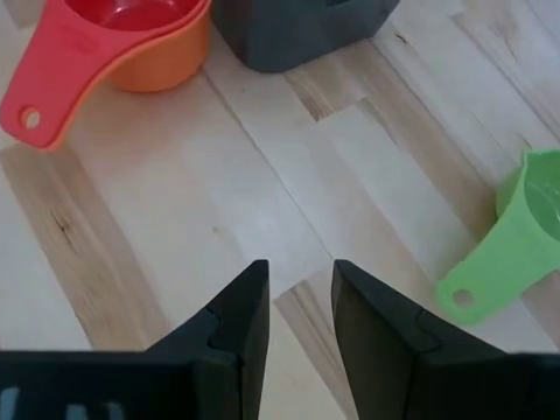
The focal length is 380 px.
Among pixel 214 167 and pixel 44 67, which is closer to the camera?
pixel 44 67

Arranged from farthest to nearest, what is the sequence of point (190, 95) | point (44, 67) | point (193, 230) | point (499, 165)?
point (499, 165), point (190, 95), point (193, 230), point (44, 67)

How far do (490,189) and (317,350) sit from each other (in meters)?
0.161

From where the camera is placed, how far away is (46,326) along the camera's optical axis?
181 mm

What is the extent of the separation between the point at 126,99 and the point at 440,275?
0.219m

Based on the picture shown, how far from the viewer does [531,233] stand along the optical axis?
0.210 metres

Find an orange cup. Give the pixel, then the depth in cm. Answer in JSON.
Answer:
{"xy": [174, 48], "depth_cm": 19.8}

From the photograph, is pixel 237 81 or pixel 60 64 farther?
pixel 237 81

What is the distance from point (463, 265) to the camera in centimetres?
20.8

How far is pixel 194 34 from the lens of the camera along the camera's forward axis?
201mm

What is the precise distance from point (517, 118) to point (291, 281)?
0.214 meters

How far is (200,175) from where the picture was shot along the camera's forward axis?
0.728 feet

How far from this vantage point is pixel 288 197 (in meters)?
0.229

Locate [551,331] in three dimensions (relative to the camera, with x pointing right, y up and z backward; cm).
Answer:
(16.6, -7.5, -23.4)

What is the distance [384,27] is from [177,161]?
18.8 cm

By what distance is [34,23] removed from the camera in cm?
23.1

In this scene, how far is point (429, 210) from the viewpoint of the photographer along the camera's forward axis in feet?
0.806

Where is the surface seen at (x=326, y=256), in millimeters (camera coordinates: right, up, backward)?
(27, -27, -222)
